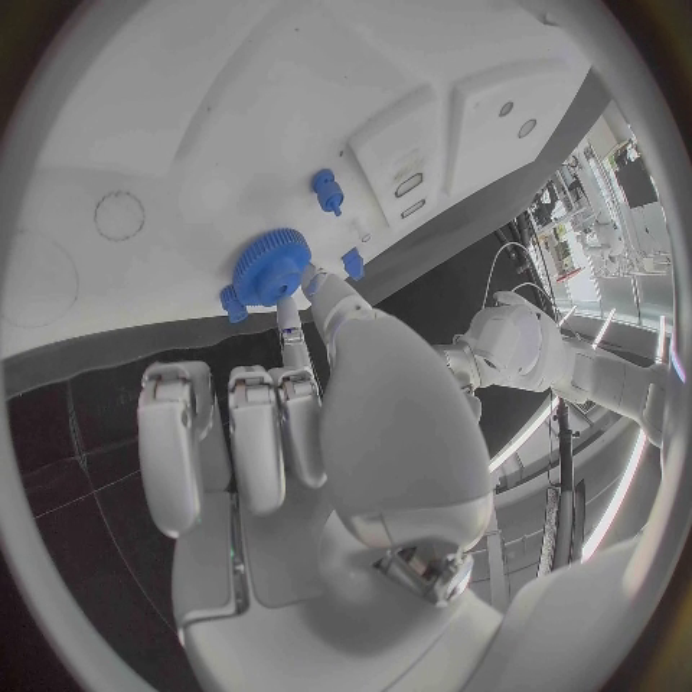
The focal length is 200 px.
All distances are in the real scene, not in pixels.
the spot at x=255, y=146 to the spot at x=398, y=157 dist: 8.2 cm
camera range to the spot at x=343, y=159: 9.0 cm
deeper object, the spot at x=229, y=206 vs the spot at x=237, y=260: the spot at x=237, y=260
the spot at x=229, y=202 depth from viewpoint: 7.9 cm
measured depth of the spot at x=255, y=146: 6.1 cm
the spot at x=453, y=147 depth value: 9.6 cm
